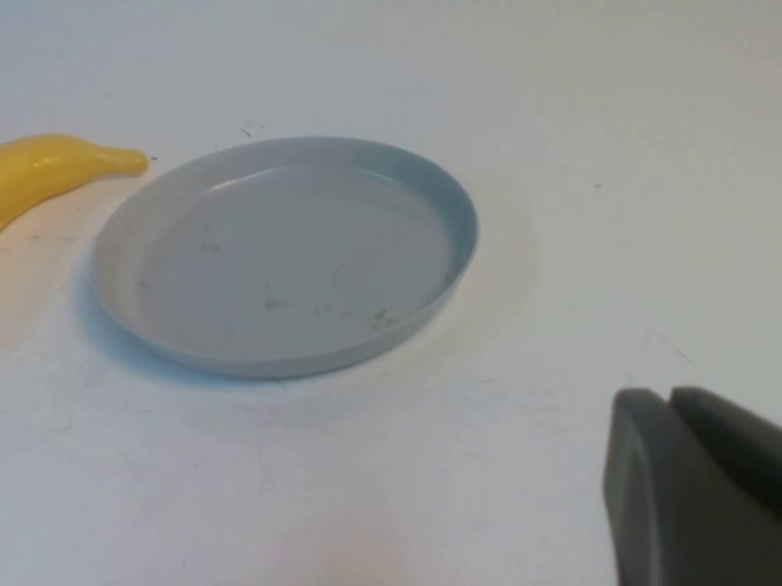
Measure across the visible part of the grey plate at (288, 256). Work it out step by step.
True size ≈ 17.9 cm
Edge pixels: (94, 257), (471, 257)
Size in the image = 471 − 94 = 377 px
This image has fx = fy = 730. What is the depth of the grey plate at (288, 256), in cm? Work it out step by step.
Distance = focal length × true size ÷ size in the image = 730 × 17.9 ÷ 377 = 34.7 cm
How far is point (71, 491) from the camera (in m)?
0.269
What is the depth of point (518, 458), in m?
0.275
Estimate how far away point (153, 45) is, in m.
0.566
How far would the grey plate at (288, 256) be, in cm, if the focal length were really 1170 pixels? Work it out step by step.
Distance = focal length × true size ÷ size in the image = 1170 × 17.9 ÷ 377 = 55.6 cm
